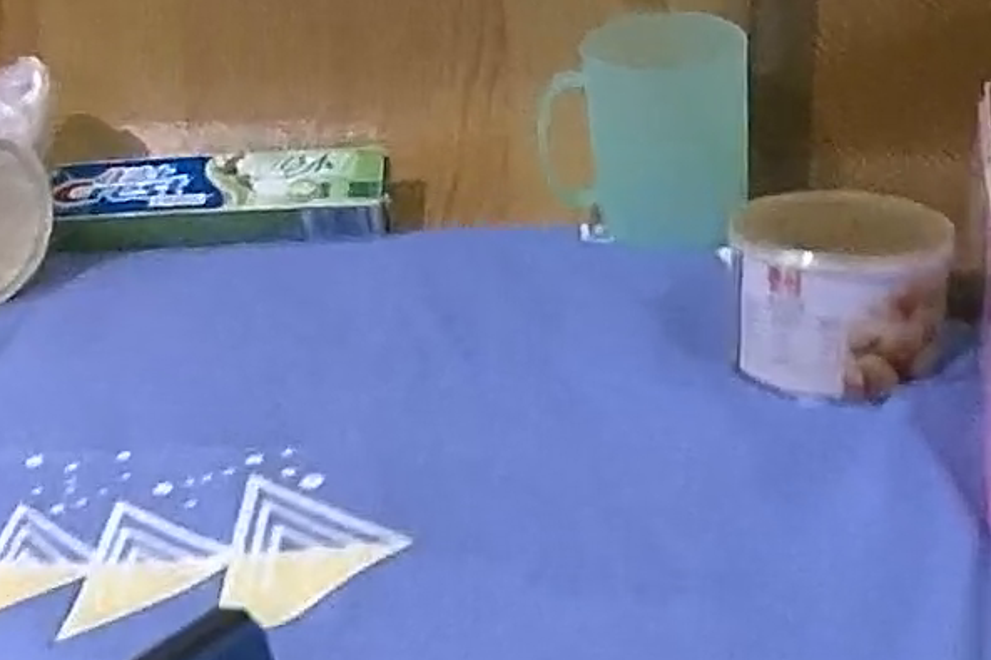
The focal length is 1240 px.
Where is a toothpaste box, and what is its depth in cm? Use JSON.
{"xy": [223, 203], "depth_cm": 57.3}
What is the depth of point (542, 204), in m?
0.622
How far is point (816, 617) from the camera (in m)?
0.320
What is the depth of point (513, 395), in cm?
43.5
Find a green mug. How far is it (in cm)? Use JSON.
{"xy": [657, 152], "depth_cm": 56.5}
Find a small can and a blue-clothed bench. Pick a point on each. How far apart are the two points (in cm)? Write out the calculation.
Small can: at (841, 294), depth: about 42.0 cm
Blue-clothed bench: at (582, 453), depth: about 39.9 cm
Difference across the image: about 10.1 cm
Depth difference = 42.0 - 39.9 = 2.1 cm
Straight-line distance = sqrt(difference across the image^2 + depth difference^2) = sqrt(10.1^2 + 2.1^2) = 10.3 cm
